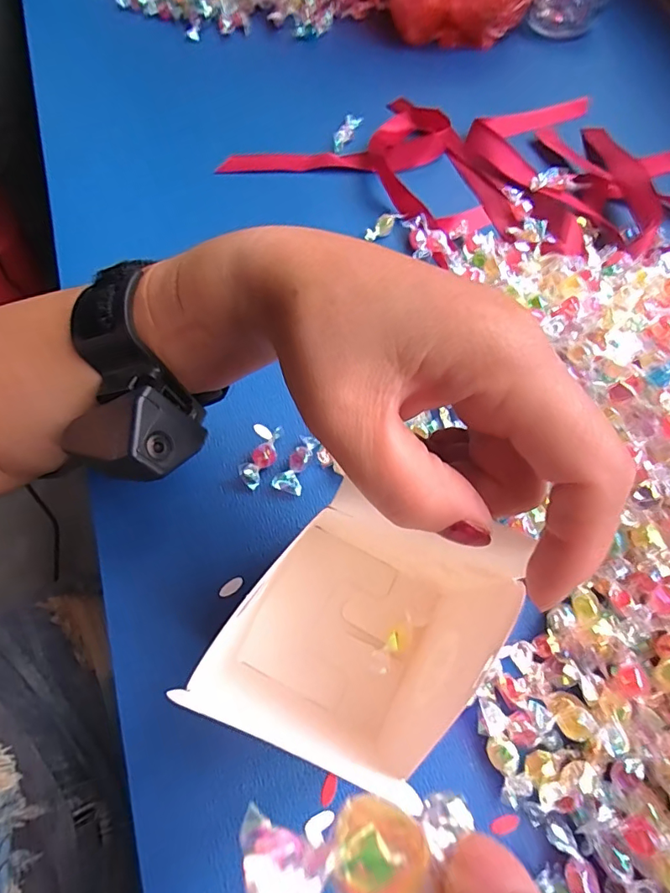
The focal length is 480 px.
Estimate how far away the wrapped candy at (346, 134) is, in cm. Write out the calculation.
Edges: (358, 117), (334, 153)
Physical span ≈ 3.7 cm
Apparent span = sqrt((358 - 334)^2 + (153 - 117)^2) = 43 px
Distance = focal length * physical span / apparent span = 480 * 3.7 / 43 = 41.3 cm
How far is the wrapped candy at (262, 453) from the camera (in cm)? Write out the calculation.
Edges: (269, 429), (249, 490)
Physical span ≈ 3.8 cm
Apparent span = sqrt((269 - 249)^2 + (490 - 429)^2) = 64 px
Distance = focal length * physical span / apparent span = 480 * 3.8 / 64 = 28.5 cm
